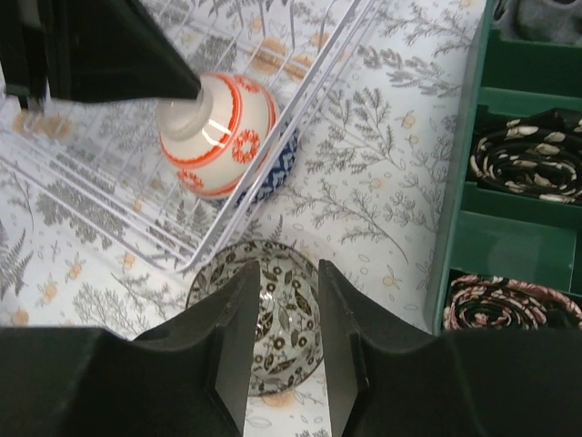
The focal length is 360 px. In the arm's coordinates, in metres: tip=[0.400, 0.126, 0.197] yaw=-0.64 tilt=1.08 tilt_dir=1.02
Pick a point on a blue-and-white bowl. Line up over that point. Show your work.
Blue-and-white bowl: at (275, 167)
Where the gripper would land: (323, 284)
Offset right in the picture ≈ -0.034 m
Offset up in the picture ≈ 0.093 m
Picture right, in the arm's axes = (cos(yaw), sin(yaw)) = (cos(-0.64), sin(-0.64)) = (0.802, -0.597)
Picture up, in the arm's axes = (-sin(yaw), cos(yaw)) = (0.597, 0.802)
Move = offset right × picture right + offset up × picture up = -0.034 × (0.802, -0.597) + 0.093 × (0.597, 0.802) = (0.028, 0.095) m
New position = tip + move = (0.400, 0.126) + (0.028, 0.095) = (0.428, 0.221) m
Distance to move = √(0.028² + 0.095²) = 0.099 m
Lined up to begin with (within 0.02 m)? 0.099 ≥ 0.02, so no
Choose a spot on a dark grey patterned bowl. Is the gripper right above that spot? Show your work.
Dark grey patterned bowl: at (270, 338)
Where the gripper would land: (323, 284)
Offset right in the picture ≈ -0.046 m
Offset up in the picture ≈ -0.048 m
Picture right, in the arm's axes = (cos(yaw), sin(yaw)) = (cos(-0.64), sin(-0.64)) = (0.802, -0.597)
Picture up, in the arm's axes = (-sin(yaw), cos(yaw)) = (0.597, 0.802)
Move = offset right × picture right + offset up × picture up = -0.046 × (0.802, -0.597) + (-0.048) × (0.597, 0.802) = (-0.066, -0.011) m
New position = tip + move = (0.400, 0.126) + (-0.066, -0.011) = (0.334, 0.115) m
Distance to move = √((-0.066)² + (-0.011)²) = 0.067 m
Lined up (within 0.02 m)? 0.067 ≥ 0.02, so no
